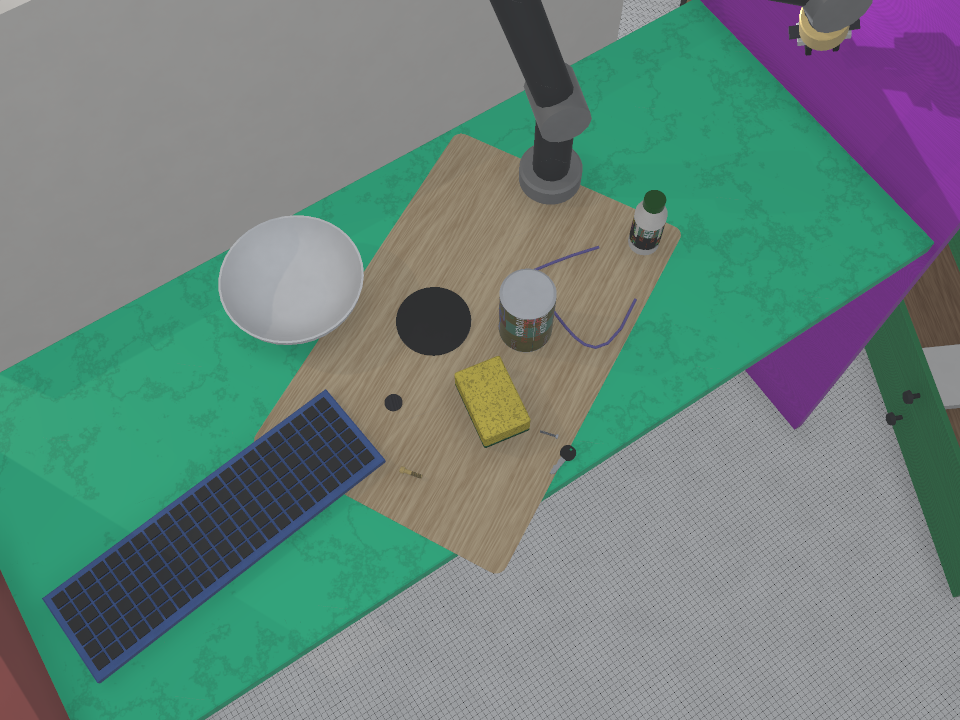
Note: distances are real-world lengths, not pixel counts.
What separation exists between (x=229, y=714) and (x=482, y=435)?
3.179 feet

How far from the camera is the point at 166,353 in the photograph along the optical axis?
4.626 ft

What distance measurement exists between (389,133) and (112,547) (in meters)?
0.88

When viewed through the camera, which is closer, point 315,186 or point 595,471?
point 315,186

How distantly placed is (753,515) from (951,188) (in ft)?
2.94

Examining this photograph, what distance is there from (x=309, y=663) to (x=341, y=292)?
0.88 metres

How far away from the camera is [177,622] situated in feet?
4.12

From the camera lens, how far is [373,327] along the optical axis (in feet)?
4.67

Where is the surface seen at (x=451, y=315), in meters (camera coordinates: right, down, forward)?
(-0.040, -0.062, 1.426)

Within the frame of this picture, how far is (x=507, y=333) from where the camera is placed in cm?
137.1

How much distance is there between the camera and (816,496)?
6.905 feet

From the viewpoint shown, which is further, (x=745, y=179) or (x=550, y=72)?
(x=745, y=179)

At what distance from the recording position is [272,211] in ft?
5.90

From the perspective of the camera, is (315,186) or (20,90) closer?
(20,90)

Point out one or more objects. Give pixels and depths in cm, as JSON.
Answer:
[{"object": "bottle", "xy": [648, 223], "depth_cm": 139.4}, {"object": "key", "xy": [564, 457], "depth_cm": 134.1}]

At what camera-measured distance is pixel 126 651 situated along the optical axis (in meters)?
1.23

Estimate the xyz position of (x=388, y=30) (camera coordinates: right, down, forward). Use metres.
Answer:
(-0.142, -0.513, 1.593)

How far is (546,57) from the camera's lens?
122.9 cm
